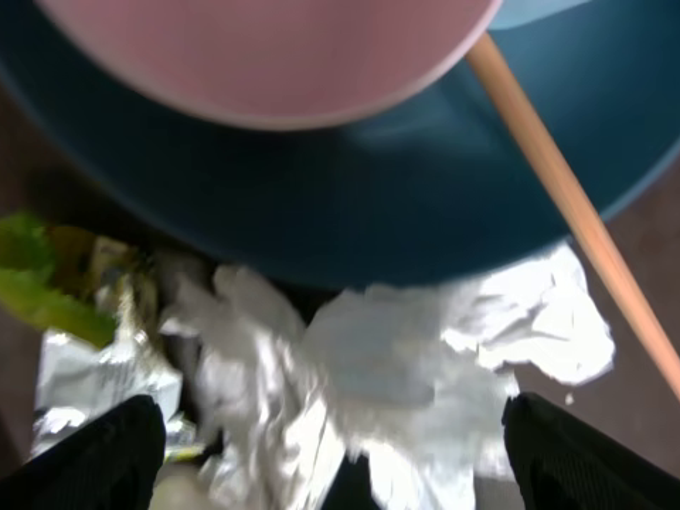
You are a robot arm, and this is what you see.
Is the pale pink cup leftward or rightward of the gripper?
left

Would the jaws have to travel up or down in the wrist-cam image to be aimed directly at the pale pink cup?
up

